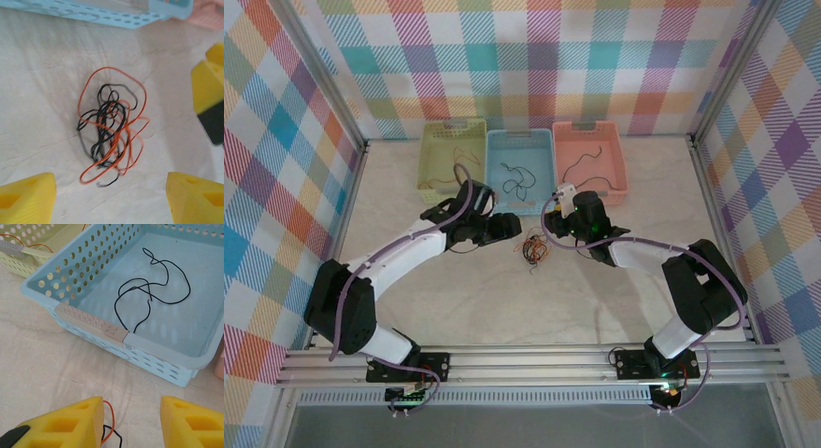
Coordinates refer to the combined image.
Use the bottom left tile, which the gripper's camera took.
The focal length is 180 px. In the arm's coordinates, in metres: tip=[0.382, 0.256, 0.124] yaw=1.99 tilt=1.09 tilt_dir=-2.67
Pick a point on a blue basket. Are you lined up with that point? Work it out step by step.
Blue basket: at (168, 354)
Where the gripper would land if lowered vertically: (143, 435)
Offset right in the image ≈ 0.025 m
Offset up in the image ≈ 0.042 m
Image right, in the arm's axes = (cos(yaw), sin(yaw)) = (cos(1.99), sin(1.99)) = (-0.407, 0.913)
Image up, in the arm's axes = (-sin(yaw), cos(yaw)) = (-0.913, -0.407)
Move = offset right × image right + offset up × image up = 0.025 × (-0.407, 0.913) + 0.042 × (-0.913, -0.407) = (-0.049, 0.006) m
New position = tip + move = (0.382, 0.256) + (-0.049, 0.006) = (0.333, 0.262) m
Length of the move = √((-0.049)² + 0.006²) = 0.049 m
Lined up (within 0.02 m)? 0.049 ≥ 0.02, so no
